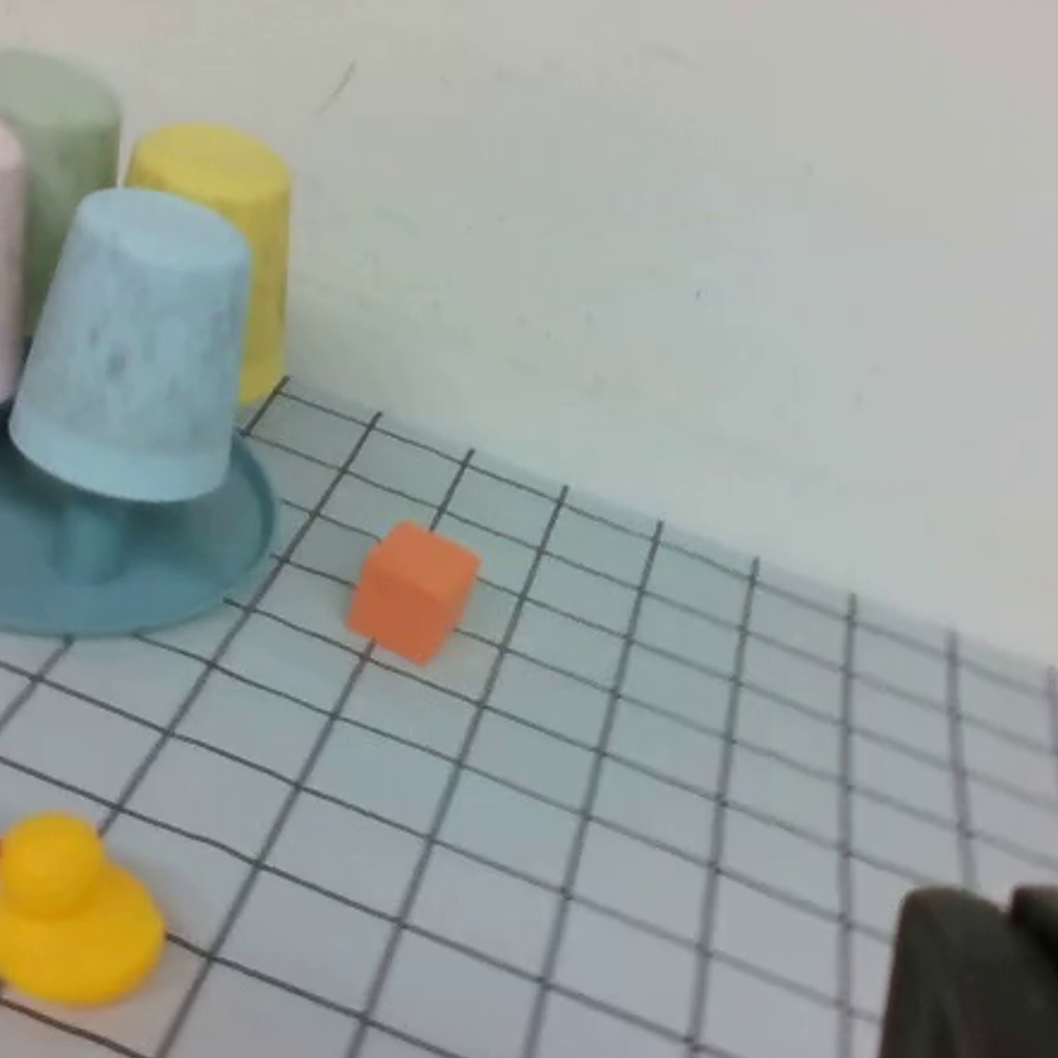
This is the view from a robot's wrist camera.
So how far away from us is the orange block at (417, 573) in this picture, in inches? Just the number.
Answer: 20.8
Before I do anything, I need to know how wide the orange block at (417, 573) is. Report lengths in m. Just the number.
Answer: 0.041
